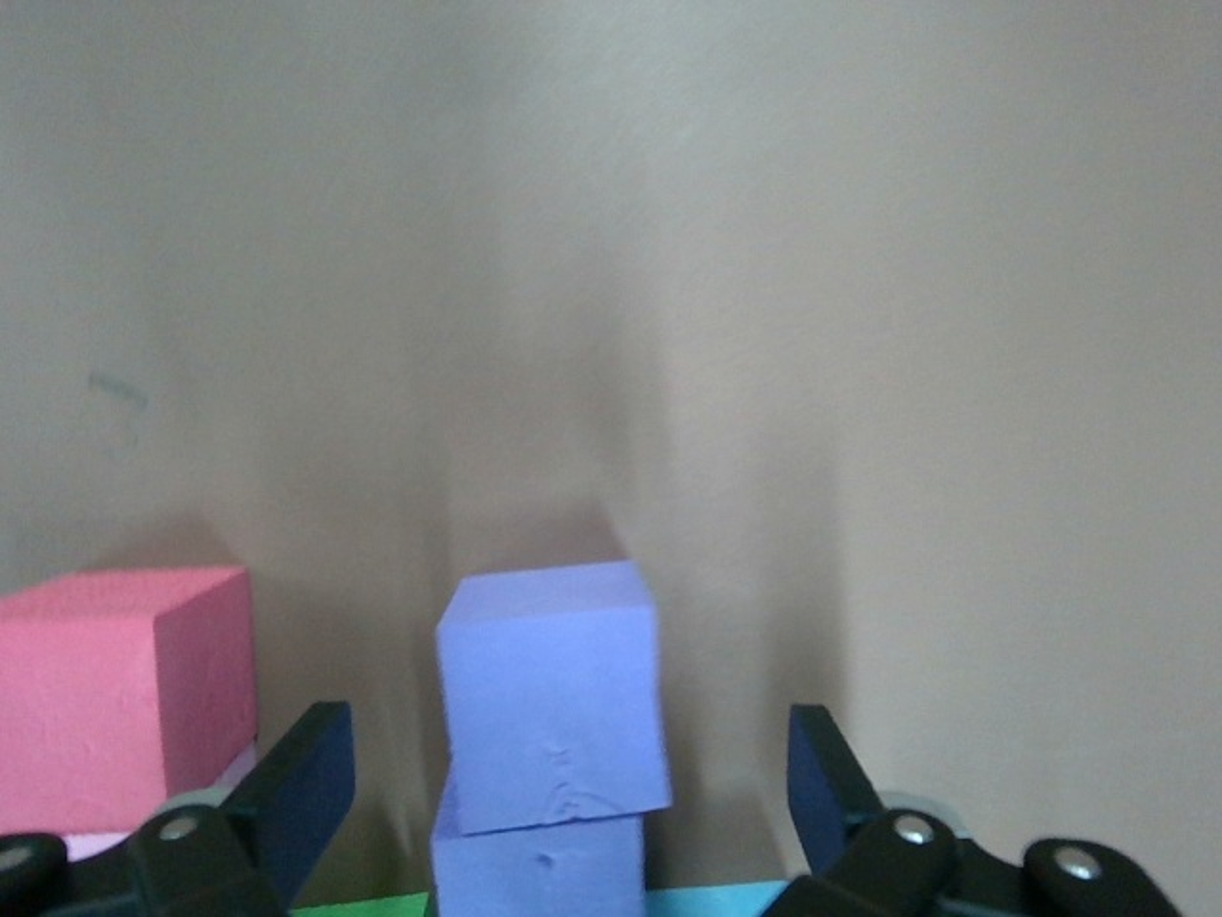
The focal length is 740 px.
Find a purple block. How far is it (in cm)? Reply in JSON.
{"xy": [548, 650], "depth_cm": 19.8}
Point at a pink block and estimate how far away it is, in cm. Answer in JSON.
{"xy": [125, 663], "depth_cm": 19.4}
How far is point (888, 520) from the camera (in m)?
0.269
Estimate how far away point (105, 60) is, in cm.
23.5
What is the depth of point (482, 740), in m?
0.198
